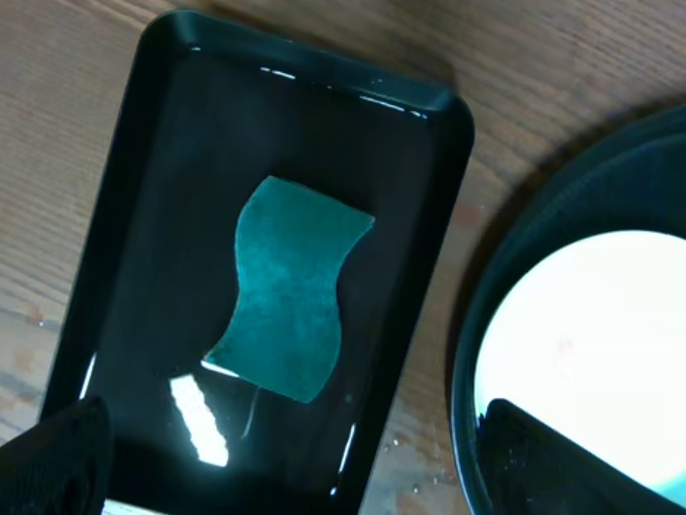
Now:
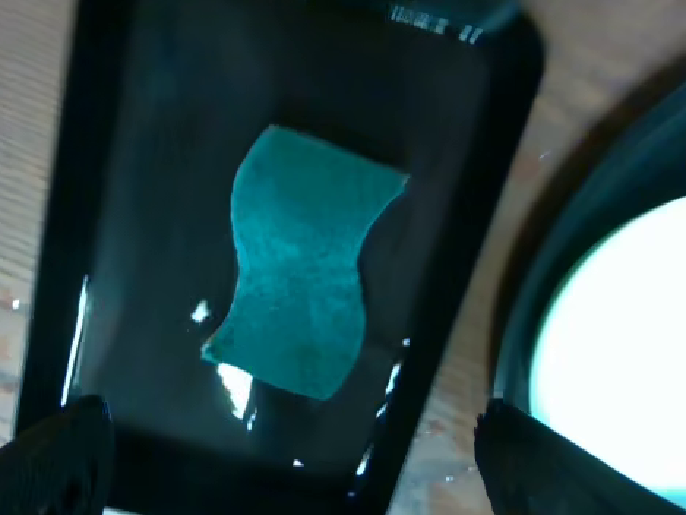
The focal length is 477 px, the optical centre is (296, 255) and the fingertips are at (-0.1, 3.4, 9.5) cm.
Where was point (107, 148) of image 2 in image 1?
[137, 192]
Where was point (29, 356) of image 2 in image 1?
[55, 366]
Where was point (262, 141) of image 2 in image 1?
[262, 187]
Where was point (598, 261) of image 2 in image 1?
[526, 288]
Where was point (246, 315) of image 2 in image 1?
[244, 327]
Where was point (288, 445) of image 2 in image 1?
[275, 449]
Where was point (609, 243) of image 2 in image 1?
[532, 273]
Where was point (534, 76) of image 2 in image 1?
[467, 143]
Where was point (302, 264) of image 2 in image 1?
[291, 284]
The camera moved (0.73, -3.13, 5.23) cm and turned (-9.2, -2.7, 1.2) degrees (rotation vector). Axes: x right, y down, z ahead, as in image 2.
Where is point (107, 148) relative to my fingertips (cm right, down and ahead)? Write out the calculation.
In image 1: (137, 192)
Lens distortion: small
Corrected for the turn = (137, 192) rotated by (9.2, 2.7, -1.2) degrees = (155, 116)
Shift in x = 155 - 107 = 48 px
Pixels from centre = 155 - 296 = -141 px
Depth = (focal length * move right - pixels from centre * move ahead) / shift = (477 * 0.73 - (-141) * 5.23) / 48 = (348.21 - (-737.43)) / 48 = 1085.64 / 48 = 22.6 cm
Right of the camera = (x - centre x) * depth / focal length = (107 - 296) * 22.6 / 477 = -9.0 cm
Down from the camera = (y - centre y) * depth / focal length = (148 - 255) * 22.6 / 477 = -5.1 cm
Offset = (right, down, depth) - fingertips = (-9.0, -5.1, 22.6) - (-0.1, 3.4, 9.5) = (-8.9, -8.5, 13.1) cm
Would closing now pinch that exact spot? no
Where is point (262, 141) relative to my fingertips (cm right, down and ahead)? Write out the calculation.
In image 1: (262, 187)
Lens distortion: small
Corrected for the turn = (262, 187) rotated by (9.2, 2.7, -1.2) degrees = (281, 107)
Shift in y = 107 - 141 = -34 px
Pixels from centre = 107 - 255 = -148 px
Depth = (focal length * move down - pixels from centre * move ahead) / shift = (477 * (-3.13) - (-148) * 5.23) / (-34) = (-1493.01 - (-774.04)) / (-34) = -718.97 / (-34) = 21.1 cm
Right of the camera = (x - centre x) * depth / focal length = (262 - 296) * 21.1 / 477 = -1.5 cm
Down from the camera = (y - centre y) * depth / focal length = (141 - 255) * 21.1 / 477 = -5.0 cm
Offset = (right, down, depth) - fingertips = (-1.5, -5.0, 21.1) - (-0.1, 3.4, 9.5) = (-1.4, -8.4, 11.6) cm
Would closing now pinch that exact spot? no
